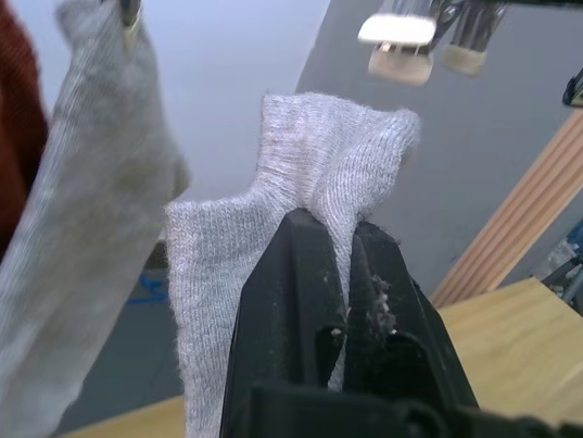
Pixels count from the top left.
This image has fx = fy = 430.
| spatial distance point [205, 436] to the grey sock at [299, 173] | 6.2 centimeters |
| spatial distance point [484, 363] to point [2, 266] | 37.2 centimeters |
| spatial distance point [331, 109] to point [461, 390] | 8.2 centimeters |
